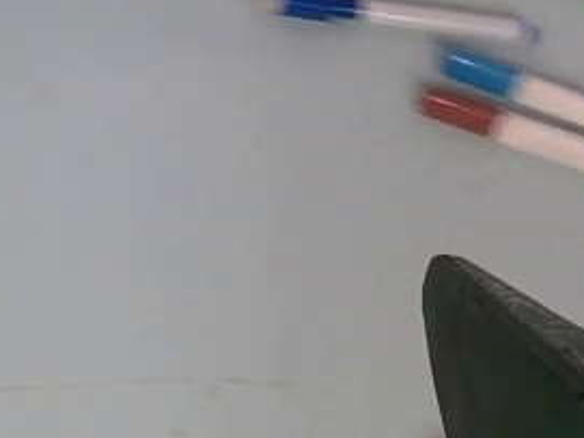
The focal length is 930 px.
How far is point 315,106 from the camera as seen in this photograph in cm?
36.5

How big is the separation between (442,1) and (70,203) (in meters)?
0.17

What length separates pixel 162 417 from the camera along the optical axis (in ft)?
1.09

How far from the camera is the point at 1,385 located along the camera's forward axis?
323 millimetres

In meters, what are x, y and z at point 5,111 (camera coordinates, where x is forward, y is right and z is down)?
(0.340, -0.109, -0.041)

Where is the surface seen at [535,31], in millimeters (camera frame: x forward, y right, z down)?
(389, 98, -77)

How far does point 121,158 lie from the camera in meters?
0.35

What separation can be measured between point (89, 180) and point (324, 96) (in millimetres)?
98

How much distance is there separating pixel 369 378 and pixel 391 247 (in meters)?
0.05

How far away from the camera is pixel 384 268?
1.175 feet

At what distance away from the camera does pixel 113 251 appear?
339 millimetres

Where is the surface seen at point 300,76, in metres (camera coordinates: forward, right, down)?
(0.366, 0.002, -0.056)

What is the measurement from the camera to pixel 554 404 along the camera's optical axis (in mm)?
102

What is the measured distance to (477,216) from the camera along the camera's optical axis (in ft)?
1.21

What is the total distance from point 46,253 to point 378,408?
0.13 metres

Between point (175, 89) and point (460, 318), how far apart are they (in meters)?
0.24

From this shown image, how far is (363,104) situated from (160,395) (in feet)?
0.45

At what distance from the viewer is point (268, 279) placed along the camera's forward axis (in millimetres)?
349
